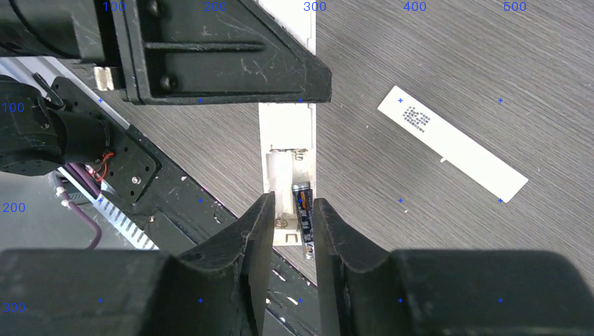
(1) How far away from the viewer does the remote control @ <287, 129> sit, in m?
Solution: 0.155
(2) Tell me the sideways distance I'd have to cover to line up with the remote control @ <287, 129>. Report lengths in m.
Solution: left 0.003
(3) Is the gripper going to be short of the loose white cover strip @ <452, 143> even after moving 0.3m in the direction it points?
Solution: no
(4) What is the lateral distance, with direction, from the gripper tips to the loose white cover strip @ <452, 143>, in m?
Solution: right 0.151
